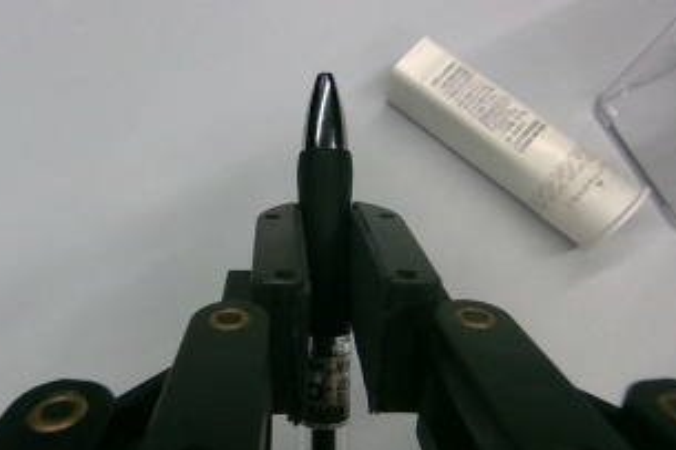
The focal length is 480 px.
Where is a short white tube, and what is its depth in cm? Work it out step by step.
Position in the image: (568, 185)
Edge pixels: (396, 68), (621, 222)
Apparent size = √((621 - 396)² + (222 - 68)²) = 273 px
Actual size ≈ 8.6 cm
Depth = focal length · actual size / apparent size = 480 · 8.6 / 273 = 15.1 cm
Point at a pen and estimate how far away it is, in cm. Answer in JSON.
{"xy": [322, 158], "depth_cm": 11.4}
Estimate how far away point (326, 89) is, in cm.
12.0
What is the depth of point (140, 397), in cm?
7.1
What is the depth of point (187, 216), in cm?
17.6
